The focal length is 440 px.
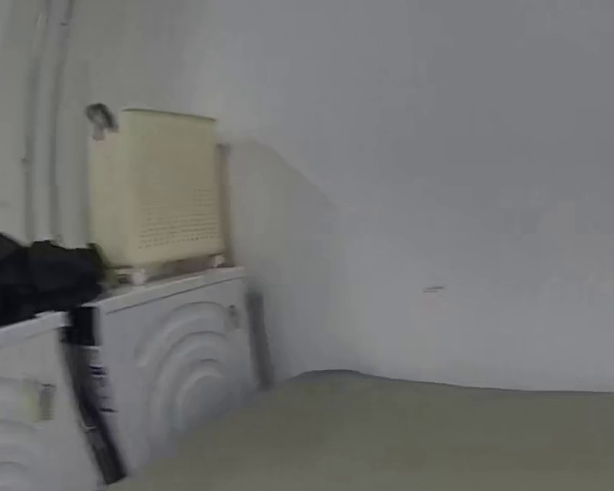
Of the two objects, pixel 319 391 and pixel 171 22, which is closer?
pixel 319 391

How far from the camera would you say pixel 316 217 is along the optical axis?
140.8 centimetres

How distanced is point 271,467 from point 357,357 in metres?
0.623

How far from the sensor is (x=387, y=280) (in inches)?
50.64

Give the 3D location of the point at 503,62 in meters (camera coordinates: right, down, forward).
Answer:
(0.486, -0.524, 1.072)

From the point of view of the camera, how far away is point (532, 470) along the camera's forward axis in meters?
0.618

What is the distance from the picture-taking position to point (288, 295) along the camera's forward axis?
1.489 meters

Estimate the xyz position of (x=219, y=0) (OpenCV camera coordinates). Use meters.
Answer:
(-0.412, -0.943, 1.600)

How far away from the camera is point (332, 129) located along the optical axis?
1.360m

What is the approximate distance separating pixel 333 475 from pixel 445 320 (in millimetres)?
618

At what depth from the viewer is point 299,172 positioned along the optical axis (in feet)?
4.703

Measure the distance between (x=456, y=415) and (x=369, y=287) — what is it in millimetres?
508

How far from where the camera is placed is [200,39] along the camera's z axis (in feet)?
5.442

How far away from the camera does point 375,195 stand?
129.3cm

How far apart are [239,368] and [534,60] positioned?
4.047 ft

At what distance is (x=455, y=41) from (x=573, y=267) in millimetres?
721

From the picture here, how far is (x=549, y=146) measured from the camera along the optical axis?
1017mm

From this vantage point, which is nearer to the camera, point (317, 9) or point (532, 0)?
point (532, 0)

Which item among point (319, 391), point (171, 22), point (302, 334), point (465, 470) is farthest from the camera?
point (171, 22)

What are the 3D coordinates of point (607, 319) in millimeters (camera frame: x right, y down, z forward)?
(769, 176, 938)

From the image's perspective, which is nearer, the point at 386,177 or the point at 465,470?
the point at 465,470

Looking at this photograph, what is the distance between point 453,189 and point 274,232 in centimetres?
61.4

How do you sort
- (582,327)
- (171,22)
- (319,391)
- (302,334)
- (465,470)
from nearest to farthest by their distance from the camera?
(465,470), (582,327), (319,391), (302,334), (171,22)
